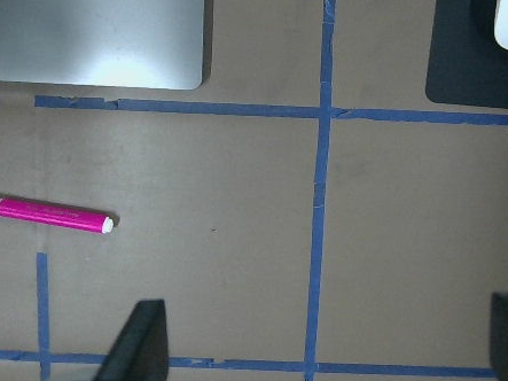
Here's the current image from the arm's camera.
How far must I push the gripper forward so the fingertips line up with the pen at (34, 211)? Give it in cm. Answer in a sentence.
Ignoring sideways offset, the pen at (34, 211) is ahead of the fingertips along the gripper's axis by 30.1 cm.
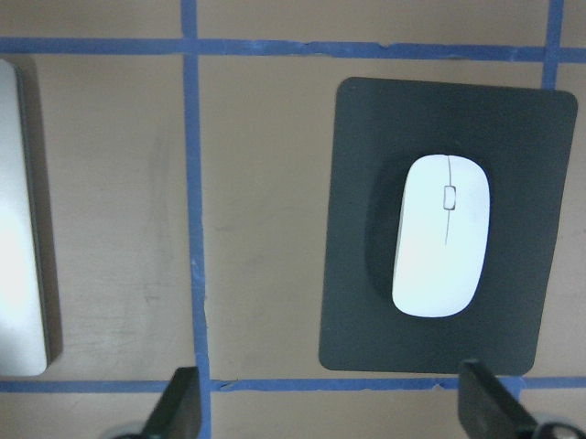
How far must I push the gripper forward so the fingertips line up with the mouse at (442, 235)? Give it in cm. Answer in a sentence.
Ignoring sideways offset, the mouse at (442, 235) is ahead of the fingertips along the gripper's axis by 11.9 cm.
